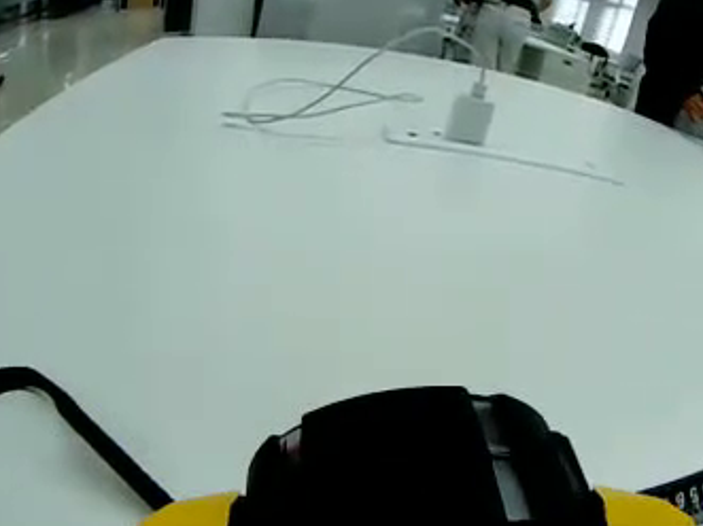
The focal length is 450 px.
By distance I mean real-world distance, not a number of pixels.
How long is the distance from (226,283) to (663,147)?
2.982 ft

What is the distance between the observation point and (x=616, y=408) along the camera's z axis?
0.20 m

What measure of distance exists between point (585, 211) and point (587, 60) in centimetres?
310.3

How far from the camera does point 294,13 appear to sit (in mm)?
947

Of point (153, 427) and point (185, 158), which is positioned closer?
point (153, 427)

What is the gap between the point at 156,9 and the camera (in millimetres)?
4438

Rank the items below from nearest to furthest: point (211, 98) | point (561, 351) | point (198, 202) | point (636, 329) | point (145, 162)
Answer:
point (561, 351), point (636, 329), point (198, 202), point (145, 162), point (211, 98)

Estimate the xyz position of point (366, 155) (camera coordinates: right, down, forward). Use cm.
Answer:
(1.2, -9.8, 40.6)

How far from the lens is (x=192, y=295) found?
23.1cm

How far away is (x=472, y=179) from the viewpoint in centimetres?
40.0

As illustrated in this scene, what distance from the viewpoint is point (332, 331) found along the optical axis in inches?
8.74

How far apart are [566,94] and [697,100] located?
51.2 cm

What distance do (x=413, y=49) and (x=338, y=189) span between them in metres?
0.85

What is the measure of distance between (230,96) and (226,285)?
14.31 inches

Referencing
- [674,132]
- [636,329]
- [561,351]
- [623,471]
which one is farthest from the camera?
[674,132]

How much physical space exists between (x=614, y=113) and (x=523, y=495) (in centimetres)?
112.3

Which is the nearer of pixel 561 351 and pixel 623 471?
pixel 623 471

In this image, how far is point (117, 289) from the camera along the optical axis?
22.8cm

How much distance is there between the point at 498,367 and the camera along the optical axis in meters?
0.21

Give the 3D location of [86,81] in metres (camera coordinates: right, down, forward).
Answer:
(-0.423, -0.281, 0.571)

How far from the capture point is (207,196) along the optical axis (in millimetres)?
316

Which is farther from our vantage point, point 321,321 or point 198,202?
point 198,202

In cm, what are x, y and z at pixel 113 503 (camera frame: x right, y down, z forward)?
(-9.2, 8.5, 13.2)
